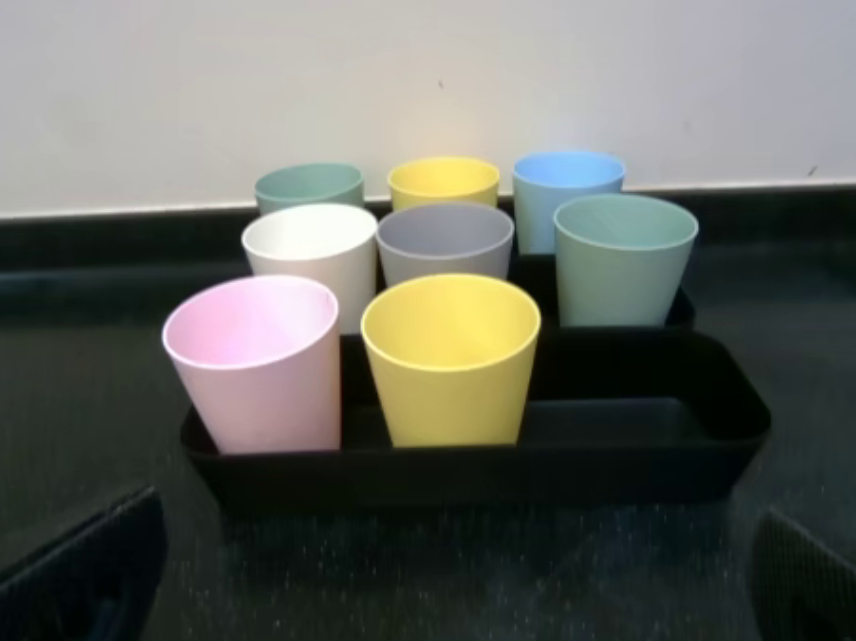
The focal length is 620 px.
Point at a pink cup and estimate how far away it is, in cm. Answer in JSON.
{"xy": [251, 330], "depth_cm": 29.0}
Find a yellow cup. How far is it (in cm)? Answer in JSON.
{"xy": [448, 323], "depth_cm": 29.1}
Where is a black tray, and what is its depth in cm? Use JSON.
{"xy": [648, 420], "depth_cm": 32.8}
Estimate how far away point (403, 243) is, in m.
0.358
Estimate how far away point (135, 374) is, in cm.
38.9
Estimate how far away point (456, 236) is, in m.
0.369
